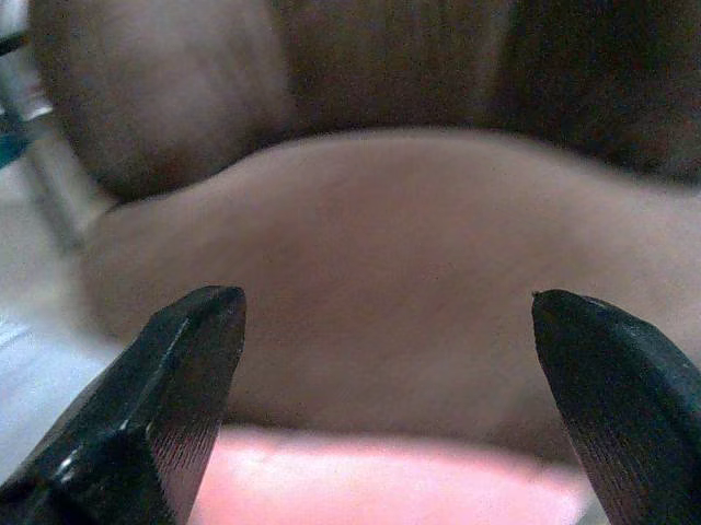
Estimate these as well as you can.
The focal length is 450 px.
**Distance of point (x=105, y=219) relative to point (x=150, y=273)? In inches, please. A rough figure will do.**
~7 inches

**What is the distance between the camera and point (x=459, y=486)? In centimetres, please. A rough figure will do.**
~29 centimetres

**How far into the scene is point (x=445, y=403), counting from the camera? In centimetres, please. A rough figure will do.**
~31 centimetres

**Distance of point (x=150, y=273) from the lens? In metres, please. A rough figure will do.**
~0.41 metres

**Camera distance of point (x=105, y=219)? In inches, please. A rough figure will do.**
~21 inches

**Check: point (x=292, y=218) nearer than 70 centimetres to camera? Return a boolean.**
true

